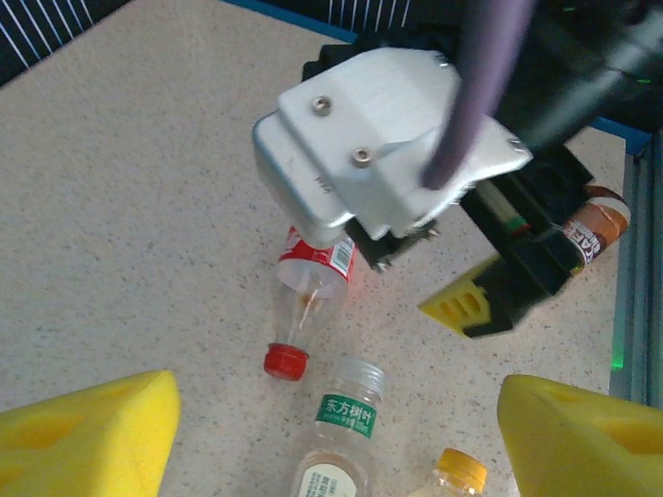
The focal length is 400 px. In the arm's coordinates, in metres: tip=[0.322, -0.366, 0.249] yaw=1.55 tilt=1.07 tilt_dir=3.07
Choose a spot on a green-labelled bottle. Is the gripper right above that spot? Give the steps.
Green-labelled bottle: pixel (337, 436)
Spot straight below the gripper: (310, 468)
Gap right in the image ≈ 0.017 m
Gap up in the image ≈ 0.020 m
Image right, in the arm's axes = (cos(yaw), sin(yaw)) = (cos(1.55), sin(1.55)) = (0.021, 1.000)
Image up, in the arm's axes = (-sin(yaw), cos(yaw)) = (-1.000, 0.021)
Move = gap right × image right + gap up × image up = 0.017 × (0.021, 1.000) + 0.020 × (-1.000, 0.021) = (-0.020, 0.017) m
Target = tip + move = (0.322, -0.366) + (-0.020, 0.017) = (0.302, -0.349) m
Distance to move = √((-0.020)² + 0.017²) = 0.026 m
Lined up (within 0.02 m)? 0.026 ≥ 0.02, so no
